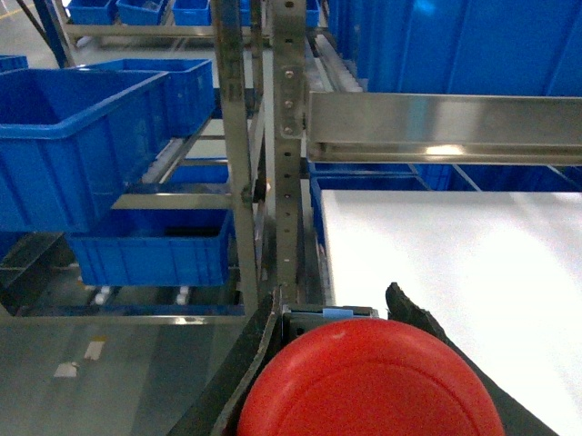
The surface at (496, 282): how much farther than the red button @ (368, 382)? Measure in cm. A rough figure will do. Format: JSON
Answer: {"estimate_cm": 42}
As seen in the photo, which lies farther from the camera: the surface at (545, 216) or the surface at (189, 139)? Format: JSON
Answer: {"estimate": "surface at (189, 139)"}
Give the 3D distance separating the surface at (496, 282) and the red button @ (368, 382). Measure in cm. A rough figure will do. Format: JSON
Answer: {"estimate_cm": 49}
